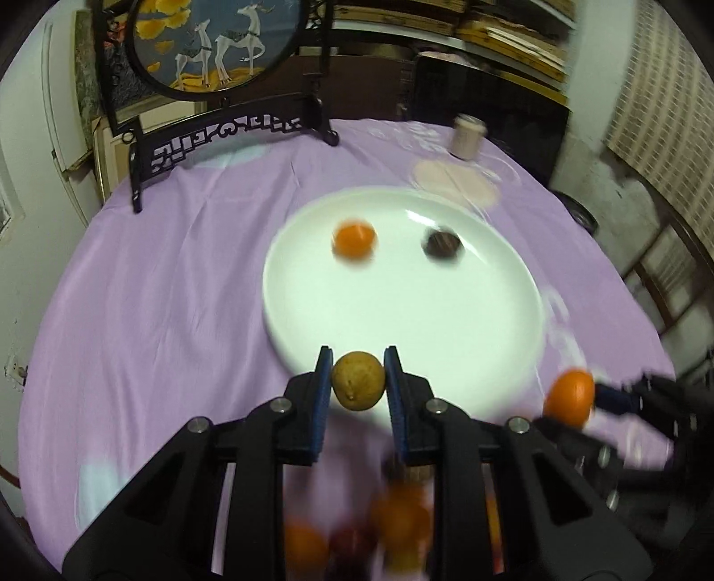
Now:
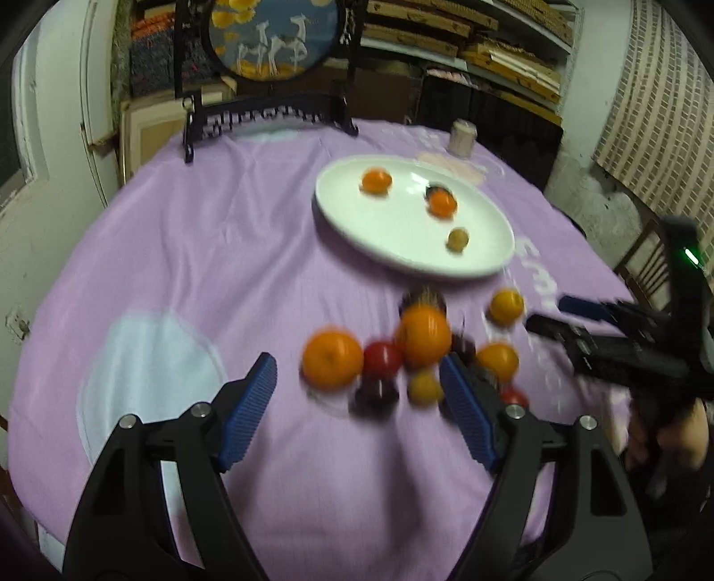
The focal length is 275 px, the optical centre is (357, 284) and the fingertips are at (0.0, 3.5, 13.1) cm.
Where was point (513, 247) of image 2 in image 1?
[541, 323]
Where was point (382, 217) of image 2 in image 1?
[364, 300]
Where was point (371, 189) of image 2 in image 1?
[349, 251]
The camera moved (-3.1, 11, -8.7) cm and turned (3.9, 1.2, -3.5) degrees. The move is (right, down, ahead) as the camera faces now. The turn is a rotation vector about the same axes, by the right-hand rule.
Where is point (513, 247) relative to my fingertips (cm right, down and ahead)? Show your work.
In image 1: (541, 323)
Lens distortion: too large to triangulate
Depth: about 28.6 cm
Right of the camera: about 18.6 cm
Down from the camera: about -4.4 cm
Offset = (right, down, depth) - fingertips = (18.6, -4.4, 28.6) - (0.0, 3.5, 13.1) = (18.6, -7.9, 15.5) cm
Between the fingers? no
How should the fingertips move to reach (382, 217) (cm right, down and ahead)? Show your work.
In image 1: (364, 300)
Lens distortion: small
With the camera's turn undone = (364, 300) rotated by (-3.9, -1.2, 3.5) degrees = (357, 319)
Parallax in y = 319 - 217 = 102 px
Pixels from centre = 319 - 284 = 35 px
Depth = (focal length * move down - pixels from centre * move ahead) / parallax = (275 * 11 - 35 * (-8.7)) / 102 = (3025 - (-304.5)) / 102 = 3329.5 / 102 = 32.6 cm
Right of the camera: about 3.1 cm
Down from the camera: about -8.1 cm
Offset = (right, down, depth) - fingertips = (3.1, -8.1, 32.6) - (0.0, 3.5, 13.1) = (3.1, -11.6, 19.5) cm
Between the fingers? no
